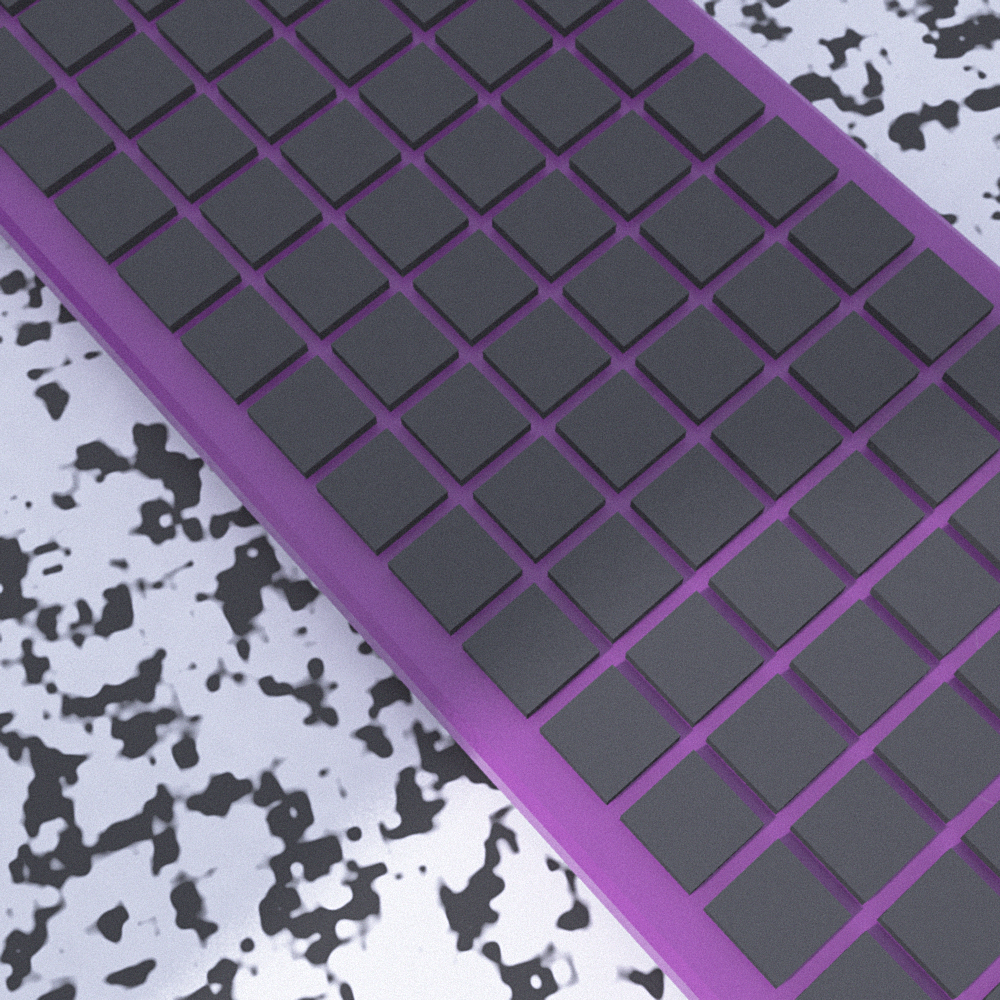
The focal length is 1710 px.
Q: Hey, which is nearer the camera, the spot at 88,282 or the spot at 709,892?
a) the spot at 709,892 b) the spot at 88,282
A: a
Q: Depth estimate for the spot at 841,591, please.
a) 28.5 cm b) 44.2 cm c) 68.7 cm d) 18.4 cm
A: a
Q: depth from camera for the spot at 910,272
a) 14.1 cm b) 30.6 cm
A: b
